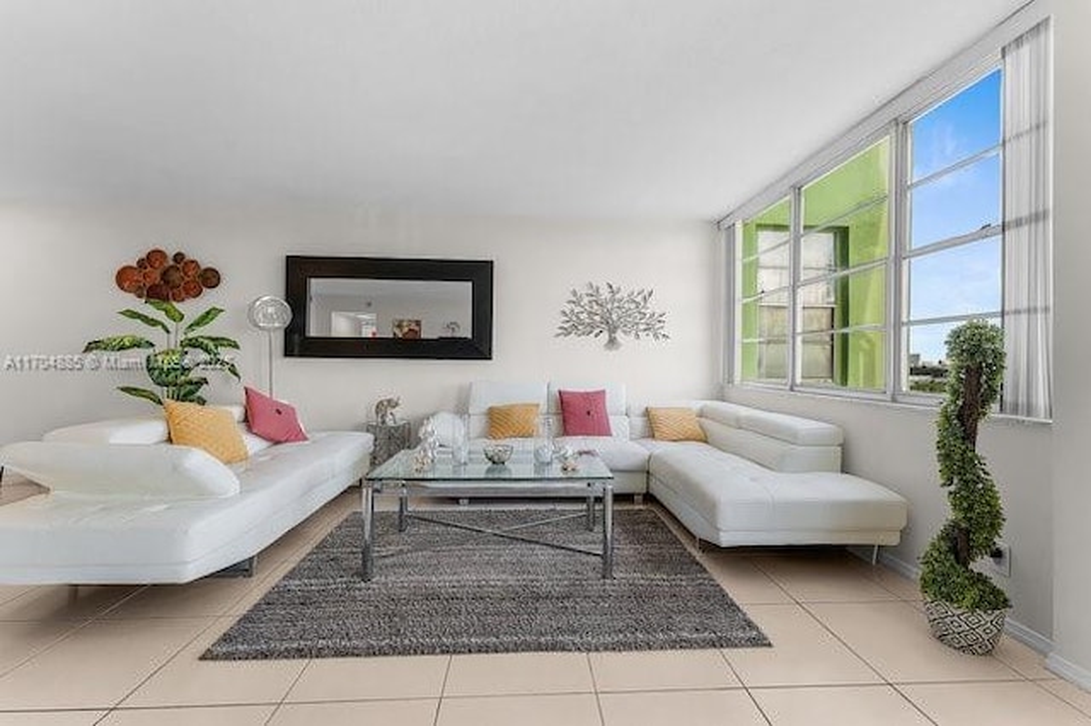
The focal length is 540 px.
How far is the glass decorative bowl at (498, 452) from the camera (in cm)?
311.3
